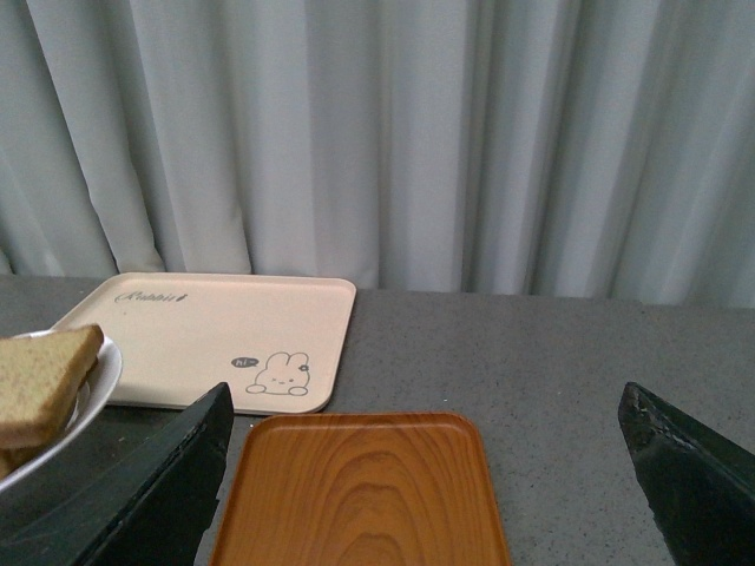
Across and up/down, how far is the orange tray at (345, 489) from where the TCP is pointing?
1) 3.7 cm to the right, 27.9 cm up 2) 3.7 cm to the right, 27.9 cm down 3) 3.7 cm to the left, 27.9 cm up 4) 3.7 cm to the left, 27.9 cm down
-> 4
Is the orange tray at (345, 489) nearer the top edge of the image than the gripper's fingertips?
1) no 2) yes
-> 1
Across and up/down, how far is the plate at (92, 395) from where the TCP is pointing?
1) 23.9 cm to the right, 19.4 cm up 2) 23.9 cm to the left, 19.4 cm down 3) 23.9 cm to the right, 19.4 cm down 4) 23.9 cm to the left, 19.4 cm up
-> 2
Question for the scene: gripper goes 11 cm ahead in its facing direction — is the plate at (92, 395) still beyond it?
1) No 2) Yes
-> 2
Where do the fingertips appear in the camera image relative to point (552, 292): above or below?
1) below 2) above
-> 1
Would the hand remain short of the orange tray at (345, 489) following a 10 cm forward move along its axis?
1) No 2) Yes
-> 2
